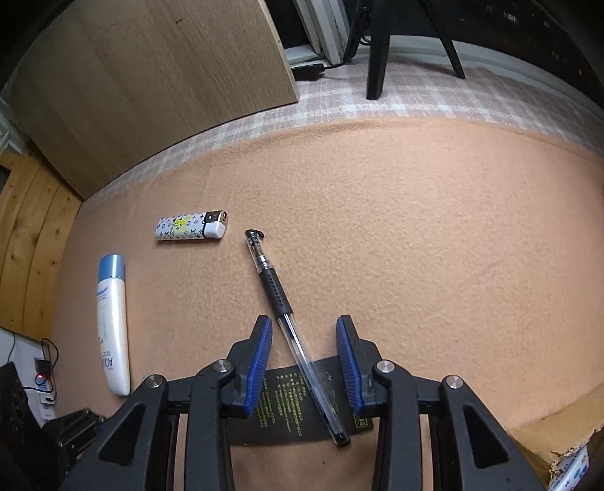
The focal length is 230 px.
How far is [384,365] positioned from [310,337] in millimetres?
58

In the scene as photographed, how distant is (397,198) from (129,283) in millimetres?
260

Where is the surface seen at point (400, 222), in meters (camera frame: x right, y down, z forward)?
(0.061, -0.024, 0.135)

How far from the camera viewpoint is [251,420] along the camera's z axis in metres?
0.120

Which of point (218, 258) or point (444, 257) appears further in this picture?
point (218, 258)

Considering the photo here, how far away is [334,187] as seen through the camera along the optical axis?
0.516 feet

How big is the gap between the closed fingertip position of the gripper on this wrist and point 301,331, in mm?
6

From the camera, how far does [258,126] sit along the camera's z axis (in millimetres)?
216

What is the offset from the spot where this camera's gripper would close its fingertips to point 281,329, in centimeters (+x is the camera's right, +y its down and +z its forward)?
(-1.4, 0.4, 0.7)

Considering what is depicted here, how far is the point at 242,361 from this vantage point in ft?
0.268

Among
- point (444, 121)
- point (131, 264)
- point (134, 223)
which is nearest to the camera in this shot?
point (444, 121)

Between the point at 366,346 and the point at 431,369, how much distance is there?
0.162ft

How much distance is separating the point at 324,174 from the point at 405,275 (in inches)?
3.65

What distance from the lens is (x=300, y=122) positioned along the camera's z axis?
0.197 metres

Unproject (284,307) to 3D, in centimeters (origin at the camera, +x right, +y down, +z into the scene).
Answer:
(-1.1, 2.6, 13.2)

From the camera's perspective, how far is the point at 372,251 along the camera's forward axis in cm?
13.5

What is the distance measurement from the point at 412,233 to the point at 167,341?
0.196m

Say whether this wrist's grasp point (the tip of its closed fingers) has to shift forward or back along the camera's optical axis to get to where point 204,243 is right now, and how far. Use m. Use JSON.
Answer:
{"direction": "forward", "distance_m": 0.047}

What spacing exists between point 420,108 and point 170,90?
27.9 cm

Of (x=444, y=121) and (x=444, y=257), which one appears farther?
(x=444, y=121)

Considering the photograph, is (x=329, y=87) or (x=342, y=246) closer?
(x=342, y=246)

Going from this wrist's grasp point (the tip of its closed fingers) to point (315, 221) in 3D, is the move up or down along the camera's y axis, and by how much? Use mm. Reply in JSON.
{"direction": "up", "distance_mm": 63}

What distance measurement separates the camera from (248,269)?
156 millimetres

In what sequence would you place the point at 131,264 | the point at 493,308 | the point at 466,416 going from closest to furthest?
the point at 466,416 < the point at 493,308 < the point at 131,264

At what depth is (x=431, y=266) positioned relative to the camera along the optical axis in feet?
0.397

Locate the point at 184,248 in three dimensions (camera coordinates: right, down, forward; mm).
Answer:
(-103, -11, 182)

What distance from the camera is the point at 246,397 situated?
6.7 cm
